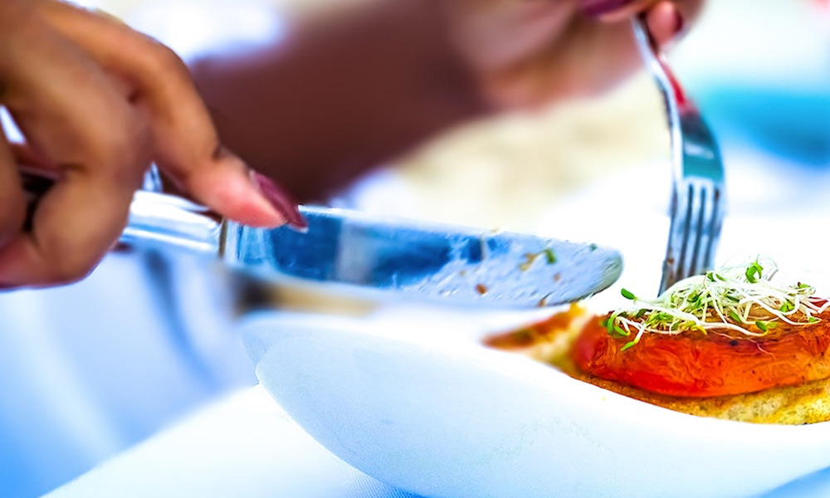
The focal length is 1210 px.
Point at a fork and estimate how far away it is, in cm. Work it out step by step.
Location: (687, 173)
Endpoints: (640, 17), (700, 273)
Size in the image = √((700 − 640)² + (273 − 17)²) = 263 px
True size ≈ 10.5 cm
Depth = focal length × true size ÷ size in the image = 1210 × 10.5 ÷ 263 = 48.3 cm
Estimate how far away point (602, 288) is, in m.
0.414
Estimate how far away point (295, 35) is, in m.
0.538
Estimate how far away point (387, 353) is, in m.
0.301
